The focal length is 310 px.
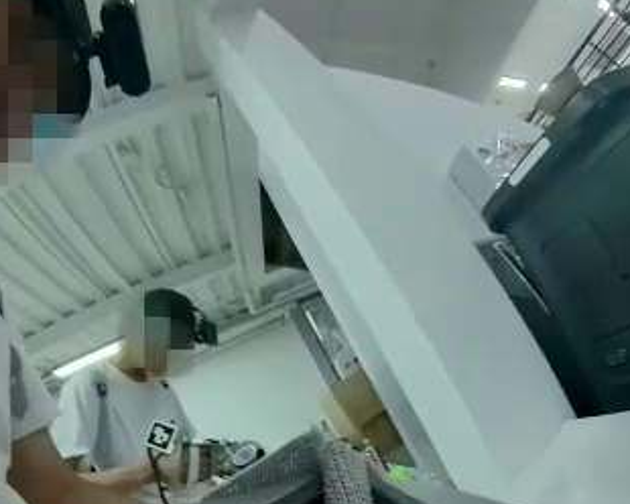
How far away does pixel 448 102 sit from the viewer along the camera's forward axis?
2.804 meters

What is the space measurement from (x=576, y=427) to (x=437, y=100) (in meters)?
3.063

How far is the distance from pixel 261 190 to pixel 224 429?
2692 mm

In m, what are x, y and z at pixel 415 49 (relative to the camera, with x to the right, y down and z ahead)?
(1.033, -2.284, 3.132)

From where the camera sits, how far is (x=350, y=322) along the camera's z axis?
1538mm

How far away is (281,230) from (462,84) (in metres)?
3.215

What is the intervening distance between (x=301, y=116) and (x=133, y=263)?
91.74 inches

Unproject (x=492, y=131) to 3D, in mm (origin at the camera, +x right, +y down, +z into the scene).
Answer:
(1637, -1224, 2653)

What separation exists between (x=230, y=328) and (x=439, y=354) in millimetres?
3498

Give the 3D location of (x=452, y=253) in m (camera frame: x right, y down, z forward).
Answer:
(0.290, -0.006, 0.620)

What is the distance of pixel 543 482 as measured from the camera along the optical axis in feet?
1.102

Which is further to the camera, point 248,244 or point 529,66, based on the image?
point 529,66

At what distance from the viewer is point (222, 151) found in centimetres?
190.9

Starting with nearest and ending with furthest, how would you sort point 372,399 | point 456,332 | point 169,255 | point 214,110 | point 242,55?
point 456,332 → point 242,55 → point 372,399 → point 214,110 → point 169,255

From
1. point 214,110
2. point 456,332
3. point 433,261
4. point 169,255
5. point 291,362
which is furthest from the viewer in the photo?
point 291,362

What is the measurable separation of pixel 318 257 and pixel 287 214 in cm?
35.8

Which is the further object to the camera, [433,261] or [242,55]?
[242,55]

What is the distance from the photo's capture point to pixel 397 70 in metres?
3.260

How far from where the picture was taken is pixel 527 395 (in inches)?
18.20

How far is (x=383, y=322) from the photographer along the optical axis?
0.647 m

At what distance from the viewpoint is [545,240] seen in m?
0.611

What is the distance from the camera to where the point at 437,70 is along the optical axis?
11.513 feet
